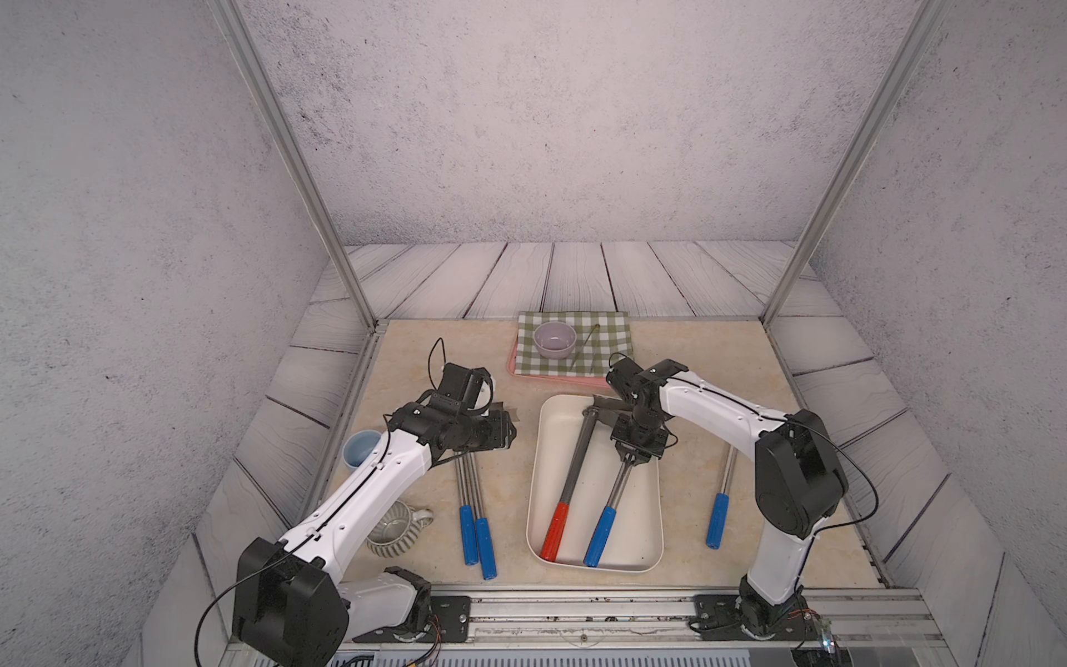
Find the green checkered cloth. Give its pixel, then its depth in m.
(593, 330), 1.188 m
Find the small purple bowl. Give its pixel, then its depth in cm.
(549, 337), 114.0 cm
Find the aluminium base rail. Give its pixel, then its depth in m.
(501, 621), 0.758 m
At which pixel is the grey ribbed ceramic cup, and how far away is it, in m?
(395, 538), 0.770 m
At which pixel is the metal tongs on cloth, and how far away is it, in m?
(596, 329), 1.188 m
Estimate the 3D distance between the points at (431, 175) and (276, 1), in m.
0.366
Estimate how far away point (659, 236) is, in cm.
107.1
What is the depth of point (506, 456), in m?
0.961
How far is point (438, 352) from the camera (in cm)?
116.2
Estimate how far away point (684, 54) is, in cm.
77.6
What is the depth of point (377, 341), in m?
1.218
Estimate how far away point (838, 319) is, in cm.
97.2
